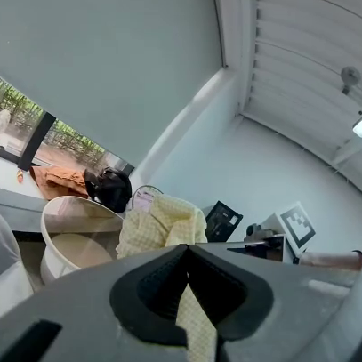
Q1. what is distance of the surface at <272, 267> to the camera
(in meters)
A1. roughly 0.060 m

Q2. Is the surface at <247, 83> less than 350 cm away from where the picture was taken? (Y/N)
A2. Y

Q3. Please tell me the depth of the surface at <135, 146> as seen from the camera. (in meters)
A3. roughly 1.230 m

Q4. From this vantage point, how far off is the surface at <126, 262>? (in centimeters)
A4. roughly 7.4 cm

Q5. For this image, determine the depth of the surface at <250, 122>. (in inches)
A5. roughly 91.9 in

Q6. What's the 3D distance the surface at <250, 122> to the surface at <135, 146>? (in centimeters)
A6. roughly 226.3 cm

